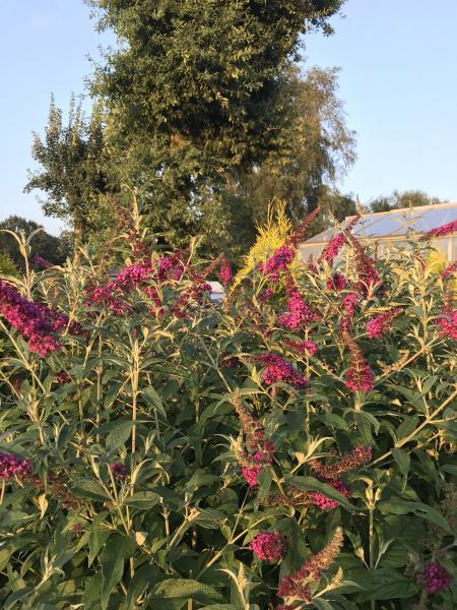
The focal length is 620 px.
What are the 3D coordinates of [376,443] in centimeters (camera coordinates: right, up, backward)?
(55, -51, -229)

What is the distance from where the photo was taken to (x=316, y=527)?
2072 millimetres

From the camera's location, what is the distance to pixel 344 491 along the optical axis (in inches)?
74.0

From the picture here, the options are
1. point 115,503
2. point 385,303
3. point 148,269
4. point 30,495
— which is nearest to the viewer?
point 115,503

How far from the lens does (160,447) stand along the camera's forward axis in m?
2.15

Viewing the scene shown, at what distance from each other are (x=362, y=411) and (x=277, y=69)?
19.3 metres

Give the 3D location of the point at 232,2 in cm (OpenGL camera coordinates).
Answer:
(10, 861, -1761)

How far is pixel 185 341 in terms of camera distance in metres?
2.69

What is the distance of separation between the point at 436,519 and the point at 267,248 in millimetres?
2390

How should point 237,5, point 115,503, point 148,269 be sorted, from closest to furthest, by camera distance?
point 115,503
point 148,269
point 237,5

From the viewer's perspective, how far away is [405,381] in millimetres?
2746

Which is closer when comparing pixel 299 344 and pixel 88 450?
pixel 88 450

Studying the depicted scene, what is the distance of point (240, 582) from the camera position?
1471 millimetres

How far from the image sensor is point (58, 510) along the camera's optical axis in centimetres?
206

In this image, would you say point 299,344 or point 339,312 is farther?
point 339,312

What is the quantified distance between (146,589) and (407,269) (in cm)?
268

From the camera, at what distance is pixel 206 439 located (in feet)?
7.61

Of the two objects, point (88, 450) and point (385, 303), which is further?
point (385, 303)

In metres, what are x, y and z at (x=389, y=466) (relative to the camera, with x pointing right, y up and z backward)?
(0.64, -0.64, -2.45)

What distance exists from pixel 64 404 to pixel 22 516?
74cm

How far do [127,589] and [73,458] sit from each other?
40cm

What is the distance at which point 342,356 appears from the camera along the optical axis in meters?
2.50

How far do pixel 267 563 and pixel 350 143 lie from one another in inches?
1481
